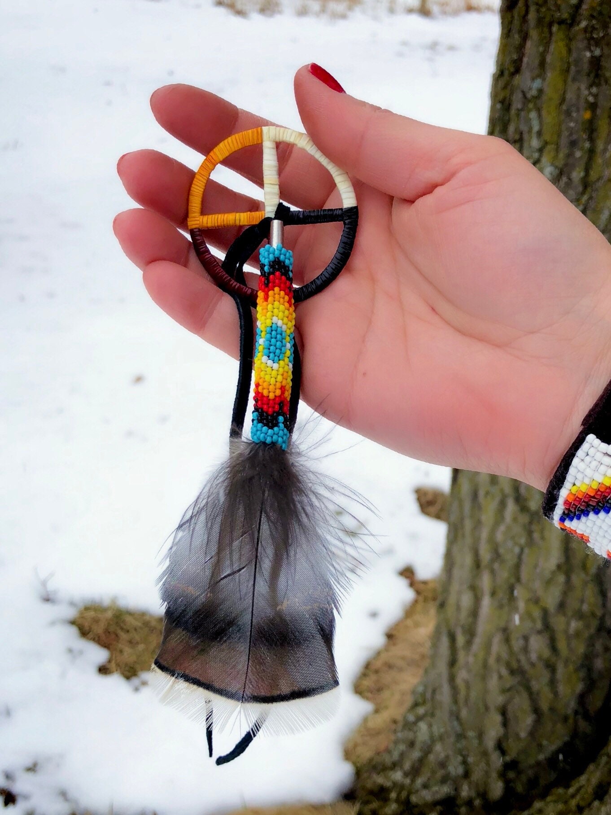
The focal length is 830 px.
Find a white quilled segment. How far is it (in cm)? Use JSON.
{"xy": [316, 154], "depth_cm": 26.7}
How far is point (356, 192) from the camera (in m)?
0.278
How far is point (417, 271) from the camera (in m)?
0.273
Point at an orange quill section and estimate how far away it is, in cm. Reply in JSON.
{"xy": [205, 175], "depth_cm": 27.3}
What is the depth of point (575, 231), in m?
0.245
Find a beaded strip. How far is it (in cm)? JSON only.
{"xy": [273, 346], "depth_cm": 25.3}
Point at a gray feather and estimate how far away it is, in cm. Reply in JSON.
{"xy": [258, 580], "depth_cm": 23.5}
